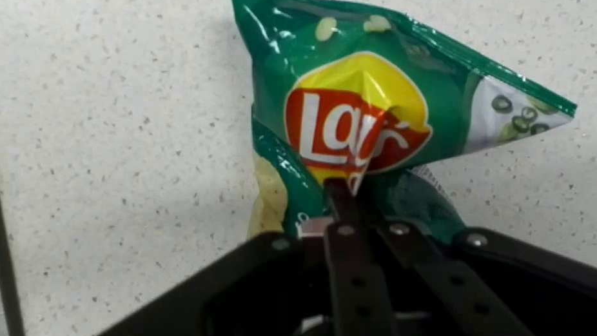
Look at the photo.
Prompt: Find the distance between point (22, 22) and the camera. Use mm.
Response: 201

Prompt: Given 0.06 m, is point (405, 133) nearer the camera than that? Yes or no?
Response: No

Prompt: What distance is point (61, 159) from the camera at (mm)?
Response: 217

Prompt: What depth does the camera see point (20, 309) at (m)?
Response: 0.229

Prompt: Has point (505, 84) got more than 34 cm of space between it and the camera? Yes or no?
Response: No

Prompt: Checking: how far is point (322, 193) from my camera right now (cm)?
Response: 15.9

